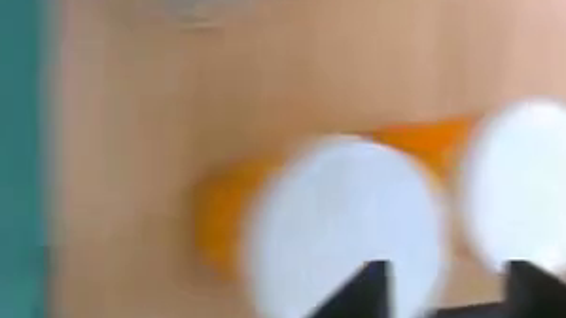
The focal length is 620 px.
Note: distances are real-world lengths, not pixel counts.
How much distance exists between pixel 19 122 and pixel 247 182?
6.47 inches

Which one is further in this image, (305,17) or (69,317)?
(305,17)

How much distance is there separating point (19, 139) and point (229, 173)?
15.6 cm

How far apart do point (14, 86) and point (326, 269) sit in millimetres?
229

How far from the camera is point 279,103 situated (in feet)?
0.631

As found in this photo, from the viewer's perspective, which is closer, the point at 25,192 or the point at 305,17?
the point at 305,17

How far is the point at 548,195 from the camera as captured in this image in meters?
0.143

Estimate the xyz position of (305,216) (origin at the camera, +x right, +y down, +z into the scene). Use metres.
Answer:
(0.005, 0.011, 0.123)

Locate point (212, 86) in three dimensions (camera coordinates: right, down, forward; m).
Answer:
(-0.019, -0.021, 0.186)

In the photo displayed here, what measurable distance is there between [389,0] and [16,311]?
221mm

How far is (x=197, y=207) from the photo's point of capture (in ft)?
0.606

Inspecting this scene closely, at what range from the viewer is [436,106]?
21.1cm

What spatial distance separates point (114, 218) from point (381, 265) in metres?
0.099

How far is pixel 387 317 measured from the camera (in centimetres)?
8.4

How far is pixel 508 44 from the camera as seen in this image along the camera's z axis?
22.1 centimetres

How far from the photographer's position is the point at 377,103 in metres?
0.203

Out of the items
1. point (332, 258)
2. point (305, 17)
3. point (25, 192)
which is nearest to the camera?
point (332, 258)

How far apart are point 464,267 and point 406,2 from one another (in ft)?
0.312

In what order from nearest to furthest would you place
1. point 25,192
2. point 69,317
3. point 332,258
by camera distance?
point 332,258 < point 69,317 < point 25,192

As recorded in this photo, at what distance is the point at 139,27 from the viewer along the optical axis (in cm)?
18.1

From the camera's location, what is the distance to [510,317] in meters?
0.098

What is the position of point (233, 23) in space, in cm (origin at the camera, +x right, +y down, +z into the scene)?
(-1.3, -3.9, 18.8)

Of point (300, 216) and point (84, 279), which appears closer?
point (300, 216)
